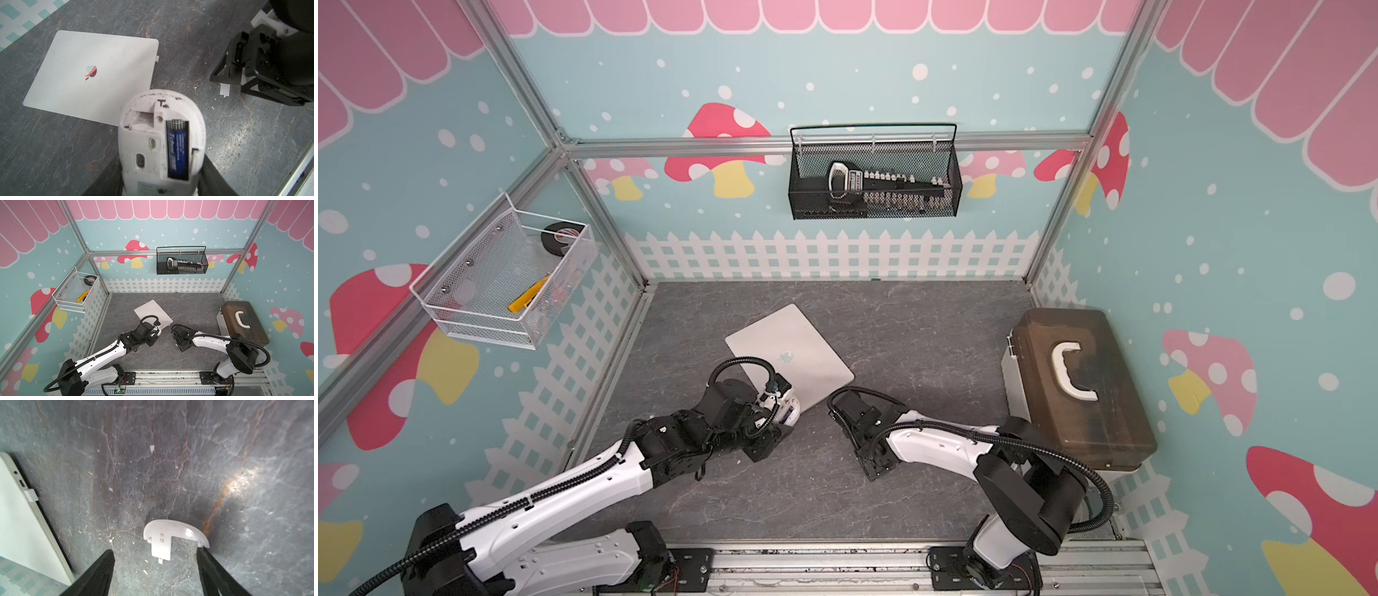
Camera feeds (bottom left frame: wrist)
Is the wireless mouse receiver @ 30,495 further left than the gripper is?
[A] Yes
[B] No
A
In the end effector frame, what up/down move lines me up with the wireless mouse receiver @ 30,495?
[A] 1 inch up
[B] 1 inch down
A
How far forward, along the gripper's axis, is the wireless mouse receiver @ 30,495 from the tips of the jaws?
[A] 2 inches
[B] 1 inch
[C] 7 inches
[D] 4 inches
A
